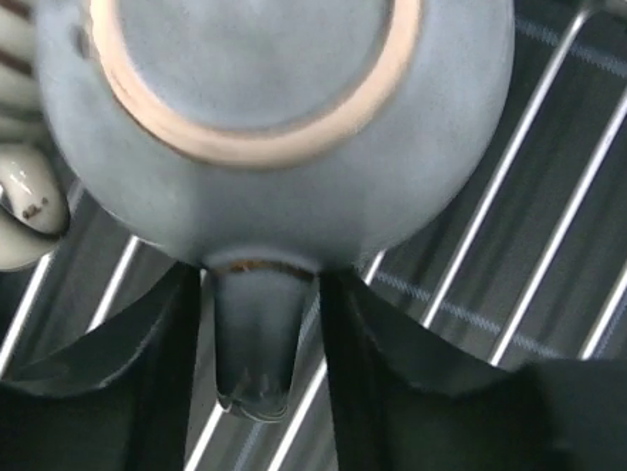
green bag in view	no
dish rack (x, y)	(612, 214)
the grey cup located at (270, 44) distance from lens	96 mm
